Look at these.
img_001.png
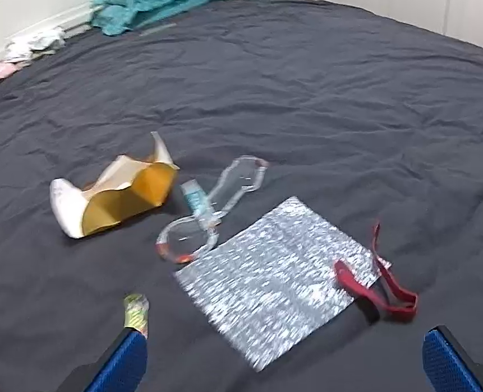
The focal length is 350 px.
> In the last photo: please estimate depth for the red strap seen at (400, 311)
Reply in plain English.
Roughly 22.8 centimetres from the viewpoint.
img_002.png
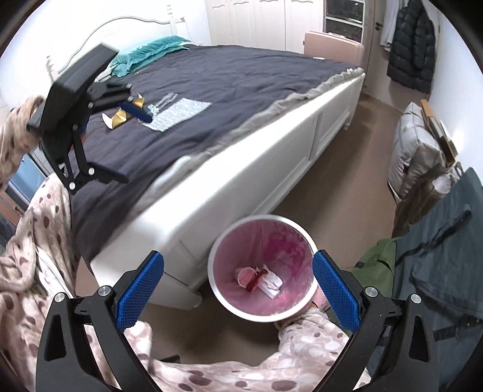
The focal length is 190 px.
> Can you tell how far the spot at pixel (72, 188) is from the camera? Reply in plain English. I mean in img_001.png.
About 41.0 centimetres.
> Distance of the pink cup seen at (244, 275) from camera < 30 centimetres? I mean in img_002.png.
No
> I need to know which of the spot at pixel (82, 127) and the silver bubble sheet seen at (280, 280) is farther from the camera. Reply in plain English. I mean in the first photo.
It would be the spot at pixel (82, 127).
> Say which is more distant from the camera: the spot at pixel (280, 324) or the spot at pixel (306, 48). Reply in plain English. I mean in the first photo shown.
The spot at pixel (306, 48).
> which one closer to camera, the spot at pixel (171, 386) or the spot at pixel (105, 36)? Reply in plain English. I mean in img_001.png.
That's the spot at pixel (171, 386).
